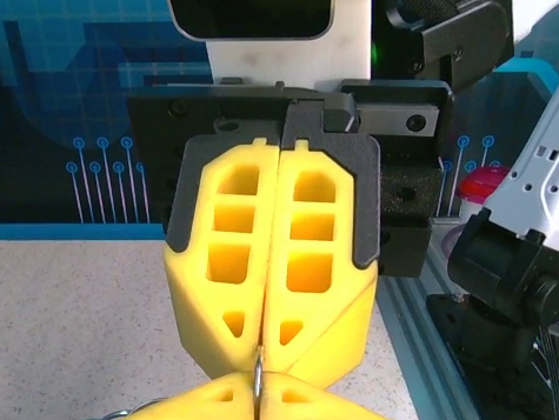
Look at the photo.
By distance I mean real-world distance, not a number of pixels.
Measured point to point, the spot at pixel [162, 385] and the spot at pixel [27, 222] are 18.1 inches apart.
From the viewpoint of this photo, the spot at pixel [27, 222] is 28.8 inches away.
The photo places the spot at pixel [468, 315] at a depth of 17.4 inches.
Measured from the camera, the spot at pixel [527, 267] is 14.4 inches away.
The depth of the spot at pixel [419, 298] minus the depth of the spot at pixel [451, 7] comes out to 13.4 inches.
